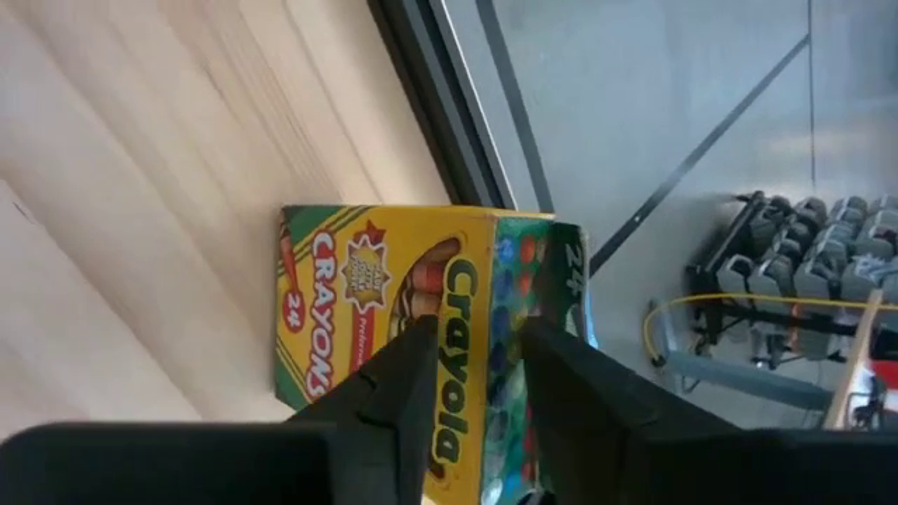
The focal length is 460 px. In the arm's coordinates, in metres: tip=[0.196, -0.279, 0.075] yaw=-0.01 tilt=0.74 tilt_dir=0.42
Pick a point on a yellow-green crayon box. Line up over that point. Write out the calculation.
Yellow-green crayon box: at (467, 289)
Going straight down, the gripper lands at: (488, 333)
Error right in the picture: about -0.010 m
Error up in the picture: about 0.012 m
Picture right, in the arm's axes = (cos(yaw), sin(yaw)) = (cos(-0.01), sin(-0.01)) = (1.000, -0.010)
Picture up, in the arm's axes = (-sin(yaw), cos(yaw)) = (0.010, 1.000)
Move = error right * picture right + error up * picture up = -0.010 * (1.000, -0.010) + 0.012 * (0.010, 1.000) = (-0.010, 0.012) m
Goal = tip + move = (0.196, -0.279) + (-0.010, 0.012) = (0.186, -0.267) m
Length of the move = sqrt((-0.010)^2 + 0.012^2) = 0.016 m
Lined up before the move (within 0.02 m)? 0.016 < 0.02, so yes
